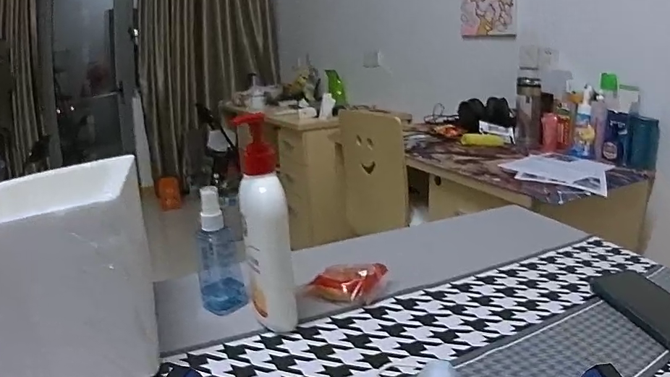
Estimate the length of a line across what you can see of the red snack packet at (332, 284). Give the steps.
Actual size ≈ 7.7 cm
Edge pixels: (306, 286), (379, 283)
Size in pixels = sqrt((379 - 306)^2 + (286 - 283)^2) = 73 px
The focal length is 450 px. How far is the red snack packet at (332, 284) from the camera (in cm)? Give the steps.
Depth = focal length * actual size / size in pixels = 450 * 7.7 / 73 = 47.5 cm
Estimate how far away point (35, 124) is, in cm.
261.4
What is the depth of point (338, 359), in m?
0.365
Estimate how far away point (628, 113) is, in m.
1.084
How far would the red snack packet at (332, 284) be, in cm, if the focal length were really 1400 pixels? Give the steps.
Depth = focal length * actual size / size in pixels = 1400 * 7.7 / 73 = 147.7 cm
